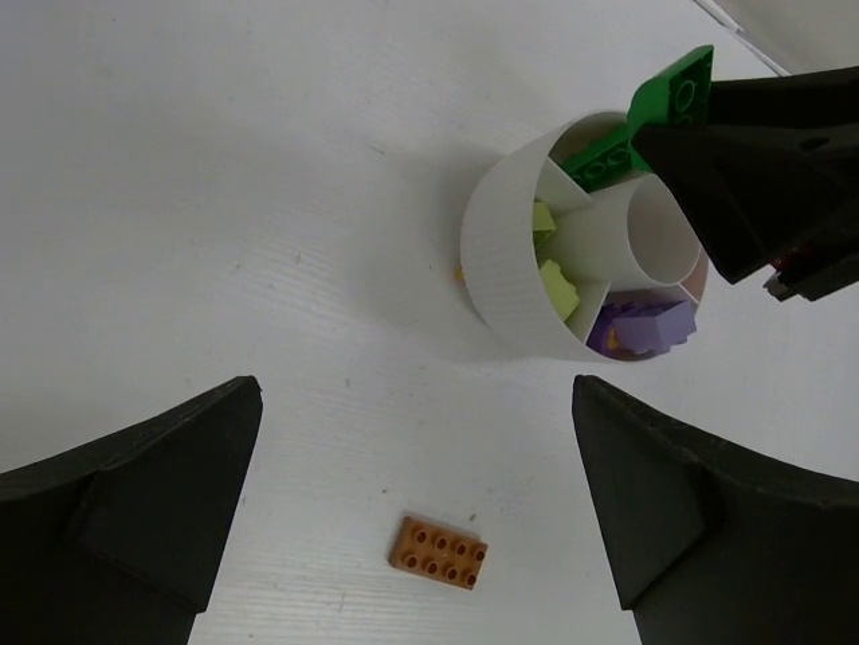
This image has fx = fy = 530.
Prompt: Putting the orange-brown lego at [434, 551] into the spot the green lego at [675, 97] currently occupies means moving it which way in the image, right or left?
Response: right

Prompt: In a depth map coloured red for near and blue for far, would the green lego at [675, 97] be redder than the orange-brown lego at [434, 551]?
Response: yes

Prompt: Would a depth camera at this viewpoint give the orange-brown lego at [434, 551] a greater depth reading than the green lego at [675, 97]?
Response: yes

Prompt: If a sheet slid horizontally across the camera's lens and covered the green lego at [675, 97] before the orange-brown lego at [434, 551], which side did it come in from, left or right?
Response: right

